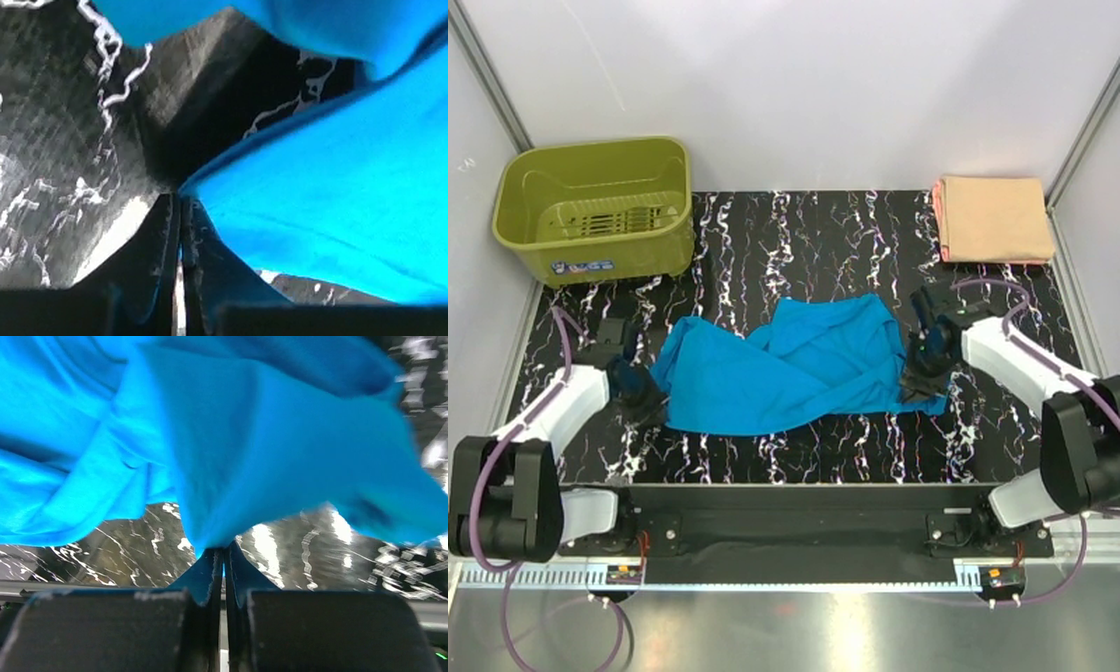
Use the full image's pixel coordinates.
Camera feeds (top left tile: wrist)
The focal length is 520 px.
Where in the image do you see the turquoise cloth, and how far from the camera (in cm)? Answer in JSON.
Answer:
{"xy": [398, 178], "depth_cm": 17.6}

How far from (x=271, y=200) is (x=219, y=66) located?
5.2cm

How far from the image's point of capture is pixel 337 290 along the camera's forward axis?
23.3 cm

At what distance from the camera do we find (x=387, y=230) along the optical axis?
198mm

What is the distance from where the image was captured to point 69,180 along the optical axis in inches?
5.80

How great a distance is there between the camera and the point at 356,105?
14.1 cm

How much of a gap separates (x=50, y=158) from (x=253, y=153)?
5.7 centimetres

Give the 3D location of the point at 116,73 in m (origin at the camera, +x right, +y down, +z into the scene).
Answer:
(-0.027, -0.024, 0.128)

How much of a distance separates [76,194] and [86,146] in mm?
18

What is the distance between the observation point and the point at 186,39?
0.13 metres

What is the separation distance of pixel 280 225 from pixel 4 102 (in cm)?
10.0

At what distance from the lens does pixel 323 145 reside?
0.15 meters

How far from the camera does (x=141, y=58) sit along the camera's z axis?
0.419ft

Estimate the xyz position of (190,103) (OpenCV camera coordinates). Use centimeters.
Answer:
(-0.9, -1.8, 14.2)

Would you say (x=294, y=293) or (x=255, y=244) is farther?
(x=294, y=293)

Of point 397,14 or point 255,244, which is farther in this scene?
point 255,244

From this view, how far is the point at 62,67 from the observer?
123 millimetres
